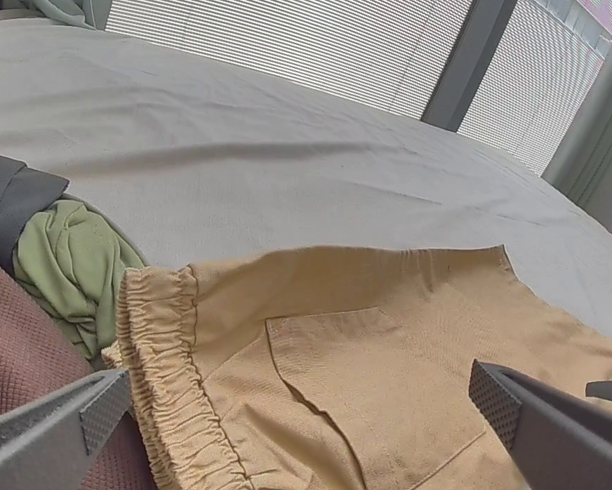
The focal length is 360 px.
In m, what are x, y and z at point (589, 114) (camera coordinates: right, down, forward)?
(1.374, -0.576, 1.410)

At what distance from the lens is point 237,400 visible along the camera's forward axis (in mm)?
161

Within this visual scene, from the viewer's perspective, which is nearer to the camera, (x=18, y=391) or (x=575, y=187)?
(x=18, y=391)

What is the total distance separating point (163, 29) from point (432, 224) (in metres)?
0.984

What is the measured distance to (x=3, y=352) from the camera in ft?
0.441

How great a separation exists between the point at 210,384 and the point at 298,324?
0.079 metres

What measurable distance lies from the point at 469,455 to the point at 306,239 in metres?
0.246

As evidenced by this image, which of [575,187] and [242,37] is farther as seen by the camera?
[575,187]

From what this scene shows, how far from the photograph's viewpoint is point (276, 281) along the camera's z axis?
203 mm

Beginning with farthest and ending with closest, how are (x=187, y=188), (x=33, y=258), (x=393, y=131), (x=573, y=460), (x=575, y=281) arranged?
1. (x=393, y=131)
2. (x=575, y=281)
3. (x=187, y=188)
4. (x=33, y=258)
5. (x=573, y=460)

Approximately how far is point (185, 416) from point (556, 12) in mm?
1828

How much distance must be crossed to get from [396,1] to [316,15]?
1.037 feet

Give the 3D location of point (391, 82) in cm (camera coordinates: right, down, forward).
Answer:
(34.2, -62.6, 130.8)

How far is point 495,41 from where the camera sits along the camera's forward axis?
3.853 ft

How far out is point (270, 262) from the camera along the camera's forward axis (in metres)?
0.194

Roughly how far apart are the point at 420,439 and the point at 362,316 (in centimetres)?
10.9

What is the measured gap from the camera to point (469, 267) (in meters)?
0.422

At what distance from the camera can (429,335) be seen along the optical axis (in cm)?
30.1

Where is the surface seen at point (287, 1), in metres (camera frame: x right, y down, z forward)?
(-0.056, -0.775, 1.002)

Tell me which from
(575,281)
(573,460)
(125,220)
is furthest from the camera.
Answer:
(575,281)

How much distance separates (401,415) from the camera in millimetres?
196

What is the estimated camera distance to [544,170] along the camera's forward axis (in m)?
1.638
